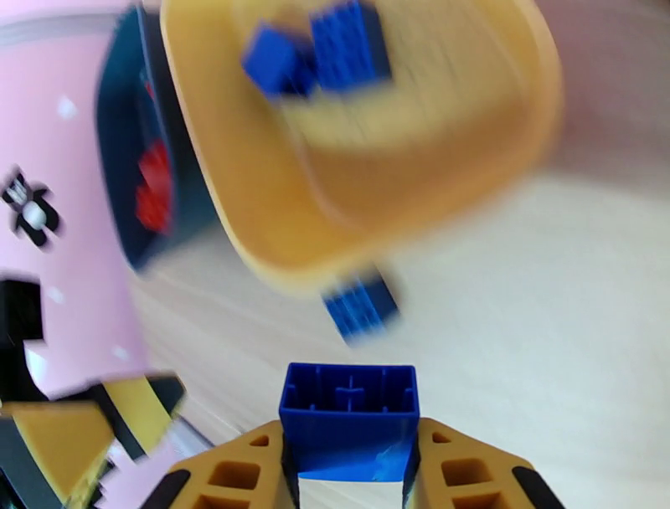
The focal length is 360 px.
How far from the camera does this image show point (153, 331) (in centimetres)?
47.1

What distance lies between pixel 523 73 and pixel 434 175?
67 millimetres

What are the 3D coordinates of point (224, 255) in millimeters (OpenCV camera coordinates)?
(-104, -7, 290)

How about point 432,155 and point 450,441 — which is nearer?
point 450,441

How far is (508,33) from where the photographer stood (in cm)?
11.5

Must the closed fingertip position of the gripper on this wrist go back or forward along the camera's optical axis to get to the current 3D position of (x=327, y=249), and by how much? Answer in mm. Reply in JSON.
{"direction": "forward", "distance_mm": 74}

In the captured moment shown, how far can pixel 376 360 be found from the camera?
21.9 centimetres

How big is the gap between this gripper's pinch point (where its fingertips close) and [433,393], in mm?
124

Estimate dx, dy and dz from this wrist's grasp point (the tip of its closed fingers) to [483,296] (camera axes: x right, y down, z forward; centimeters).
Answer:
(6.7, -3.3, 7.7)

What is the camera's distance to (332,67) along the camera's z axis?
0.155m

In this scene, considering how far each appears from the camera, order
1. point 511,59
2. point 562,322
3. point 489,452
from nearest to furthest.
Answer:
point 489,452, point 511,59, point 562,322

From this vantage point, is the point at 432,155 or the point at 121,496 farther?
the point at 121,496

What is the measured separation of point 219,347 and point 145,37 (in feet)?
0.991

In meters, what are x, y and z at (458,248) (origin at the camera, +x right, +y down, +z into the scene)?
(0.056, -0.008, 0.168)

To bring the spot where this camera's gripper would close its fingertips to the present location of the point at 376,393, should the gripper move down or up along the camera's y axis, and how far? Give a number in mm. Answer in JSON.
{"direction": "up", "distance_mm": 18}

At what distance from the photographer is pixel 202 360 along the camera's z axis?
37.9 cm

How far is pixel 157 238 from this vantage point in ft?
1.014

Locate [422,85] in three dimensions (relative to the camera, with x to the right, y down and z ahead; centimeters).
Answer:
(3.7, -8.6, 15.1)

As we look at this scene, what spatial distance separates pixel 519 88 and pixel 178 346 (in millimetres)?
452

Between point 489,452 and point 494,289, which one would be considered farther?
point 494,289

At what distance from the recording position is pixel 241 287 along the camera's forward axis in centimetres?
28.5

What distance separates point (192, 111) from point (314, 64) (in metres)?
0.072

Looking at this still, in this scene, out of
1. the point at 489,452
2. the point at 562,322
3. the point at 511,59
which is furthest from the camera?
the point at 562,322

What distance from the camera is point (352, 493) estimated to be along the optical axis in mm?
281

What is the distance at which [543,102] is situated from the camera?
120 millimetres

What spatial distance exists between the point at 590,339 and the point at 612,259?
41 millimetres

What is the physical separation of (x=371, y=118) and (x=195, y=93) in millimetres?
103
